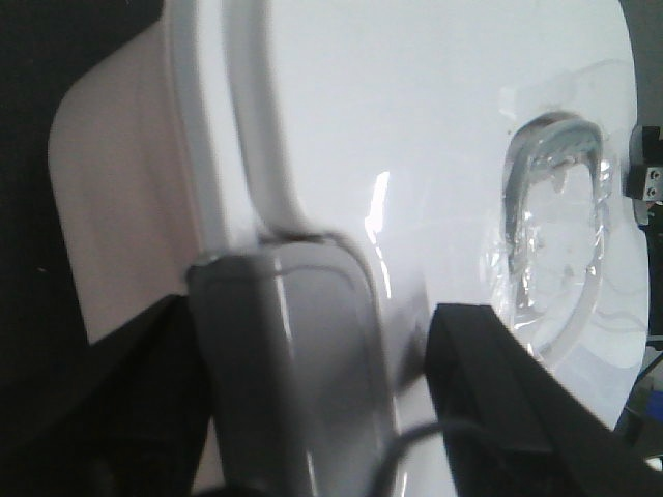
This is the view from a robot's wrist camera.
camera depth of the spot at pixel <376, 403>: 104 mm
the spot at pixel <58, 456> range from camera: 66 mm
point-to-point distance the spot at pixel <266, 113>–the spot at pixel <58, 456>: 62 mm
the spot at pixel <336, 414> camera distance: 96 mm
camera depth of the spot at pixel <171, 200>: 113 mm
the spot at pixel <202, 324> camera depth: 92 mm
